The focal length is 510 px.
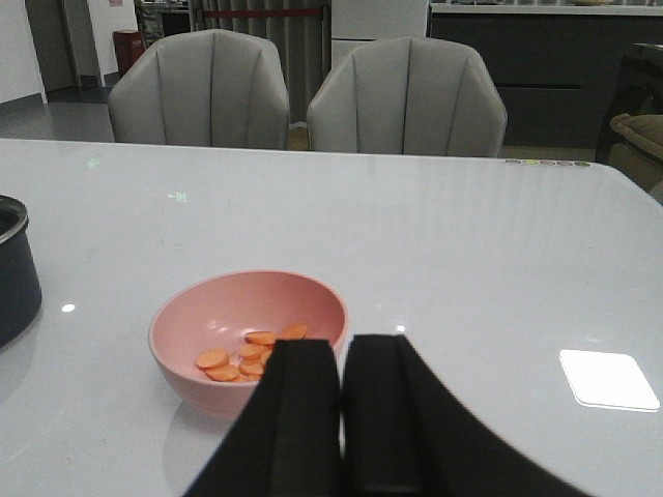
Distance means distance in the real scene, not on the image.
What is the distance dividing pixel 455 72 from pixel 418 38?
0.466ft

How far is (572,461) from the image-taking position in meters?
0.317

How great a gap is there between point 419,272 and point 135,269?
11.71 inches

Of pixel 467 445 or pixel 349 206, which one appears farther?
pixel 349 206

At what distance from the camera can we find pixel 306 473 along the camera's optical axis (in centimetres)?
7.4

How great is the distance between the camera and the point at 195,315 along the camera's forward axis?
40.1cm

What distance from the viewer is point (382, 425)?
0.284 feet

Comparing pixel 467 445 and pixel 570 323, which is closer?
pixel 467 445

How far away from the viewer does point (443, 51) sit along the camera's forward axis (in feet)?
3.947

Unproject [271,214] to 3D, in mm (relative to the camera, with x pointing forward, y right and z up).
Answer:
(665, -84, 30)

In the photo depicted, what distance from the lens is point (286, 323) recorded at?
420mm

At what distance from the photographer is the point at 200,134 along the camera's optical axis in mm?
1315

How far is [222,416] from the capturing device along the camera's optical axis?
1.051ft

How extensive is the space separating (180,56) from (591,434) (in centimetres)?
123.3

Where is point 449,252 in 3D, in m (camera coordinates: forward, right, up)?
(0.568, 0.127, -0.016)

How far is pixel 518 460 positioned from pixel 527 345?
0.376 meters

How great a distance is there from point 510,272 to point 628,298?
4.22 inches

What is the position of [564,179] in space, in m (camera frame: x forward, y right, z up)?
(0.775, 0.346, 0.088)

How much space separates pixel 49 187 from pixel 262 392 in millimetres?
787

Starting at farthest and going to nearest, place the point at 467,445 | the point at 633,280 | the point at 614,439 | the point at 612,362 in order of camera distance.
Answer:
the point at 633,280
the point at 612,362
the point at 614,439
the point at 467,445

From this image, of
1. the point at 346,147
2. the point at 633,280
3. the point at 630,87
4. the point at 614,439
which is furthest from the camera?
the point at 630,87

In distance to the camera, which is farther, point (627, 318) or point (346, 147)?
point (346, 147)

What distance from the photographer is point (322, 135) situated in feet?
3.876
